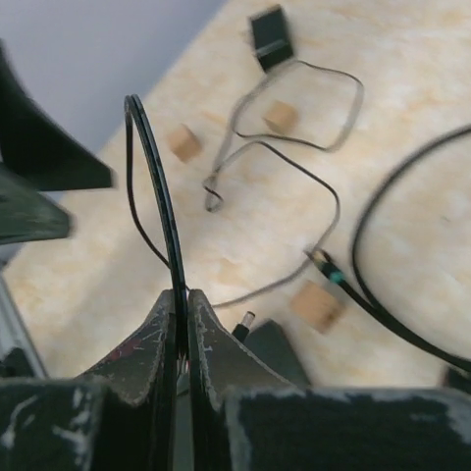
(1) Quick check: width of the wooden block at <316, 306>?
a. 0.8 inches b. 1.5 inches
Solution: b. 1.5 inches
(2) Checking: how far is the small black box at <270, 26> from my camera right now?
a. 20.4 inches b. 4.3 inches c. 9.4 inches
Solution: a. 20.4 inches
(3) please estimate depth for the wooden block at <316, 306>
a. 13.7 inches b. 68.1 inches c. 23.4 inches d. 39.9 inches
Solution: a. 13.7 inches
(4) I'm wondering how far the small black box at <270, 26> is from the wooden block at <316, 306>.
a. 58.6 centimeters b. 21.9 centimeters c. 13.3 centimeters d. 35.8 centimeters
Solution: d. 35.8 centimeters
